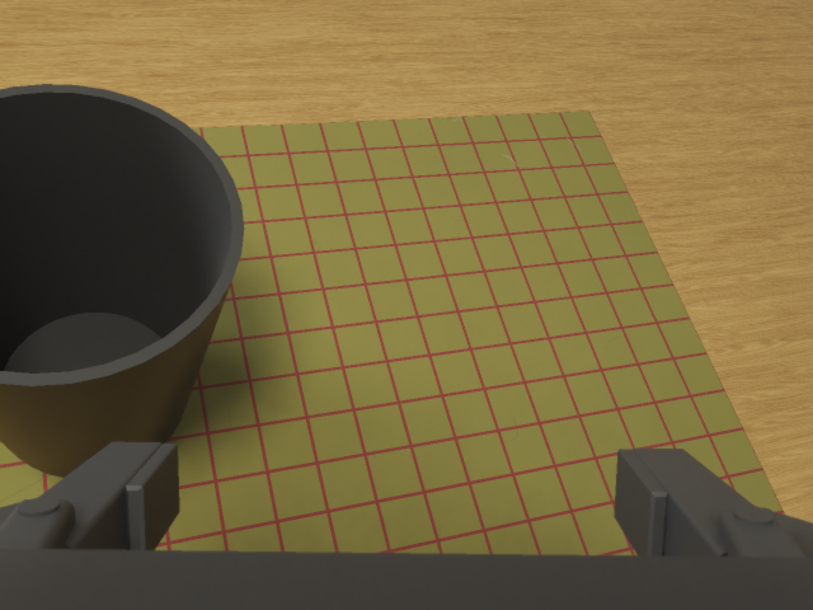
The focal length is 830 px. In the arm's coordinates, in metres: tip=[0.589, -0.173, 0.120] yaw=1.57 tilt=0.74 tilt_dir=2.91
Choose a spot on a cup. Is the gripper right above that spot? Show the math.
Cup: at (104, 270)
Spot straight below the gripper: below the image
Error right in the image ≈ -0.075 m
Error up in the image ≈ 0.108 m
Image right, in the arm's axes = (cos(yaw), sin(yaw)) = (cos(1.57), sin(1.57)) = (0.001, 1.000)
Image up, in the arm's axes = (-sin(yaw), cos(yaw)) = (-1.000, 0.001)
Move = error right × image right + error up × image up = -0.075 × (0.001, 1.000) + 0.108 × (-1.000, 0.001) = (-0.108, -0.075) m
New position = tip + move = (0.589, -0.173) + (-0.108, -0.075) = (0.481, -0.248) m
Length of the move = √((-0.108)² + (-0.075)²) = 0.131 m
Lined up (within 0.02 m)? 0.131 ≥ 0.02, so no
